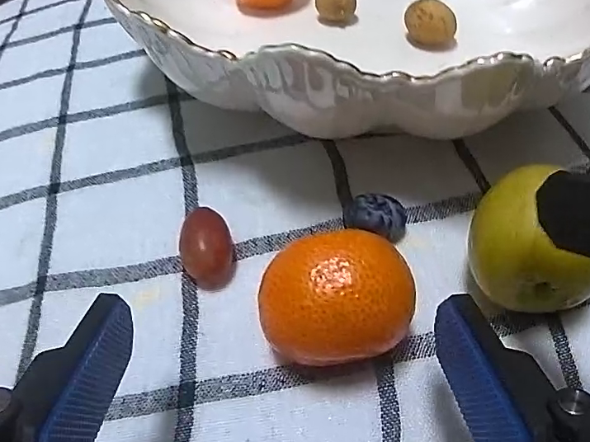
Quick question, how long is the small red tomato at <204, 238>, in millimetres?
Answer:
About 29 millimetres
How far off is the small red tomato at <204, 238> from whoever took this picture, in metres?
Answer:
About 0.172 metres
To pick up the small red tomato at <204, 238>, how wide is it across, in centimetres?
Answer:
About 1.9 centimetres
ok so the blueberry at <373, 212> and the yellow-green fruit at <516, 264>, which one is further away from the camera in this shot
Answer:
The blueberry
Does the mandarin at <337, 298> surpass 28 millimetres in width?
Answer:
Yes
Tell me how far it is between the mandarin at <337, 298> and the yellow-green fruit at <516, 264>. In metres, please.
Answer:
About 0.052 metres
